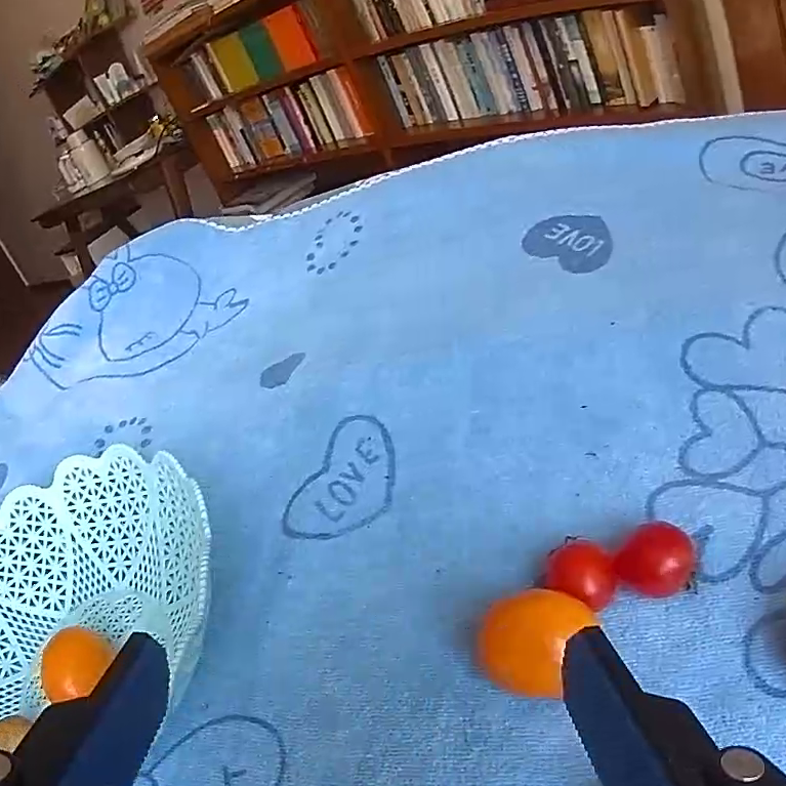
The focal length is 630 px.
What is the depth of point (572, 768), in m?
0.18
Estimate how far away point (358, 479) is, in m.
0.32
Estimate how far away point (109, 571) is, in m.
0.33
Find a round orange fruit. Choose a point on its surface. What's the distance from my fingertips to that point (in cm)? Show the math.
Where the fingertips would meet: at (370, 644), depth: about 12.9 cm
Round orange fruit: at (522, 638), depth: about 19.2 cm
Ahead = object depth - fingertip depth = 19.2 - 12.9 = 6.3 cm
Right of the fingertips: about 4.9 cm
Down from the fingertips: about 1.7 cm
Total distance = sqrt(ahead^2 + right^2 + down^2) = sqrt(6.3^2 + 4.9^2 + 1.7^2) = 8.2 cm
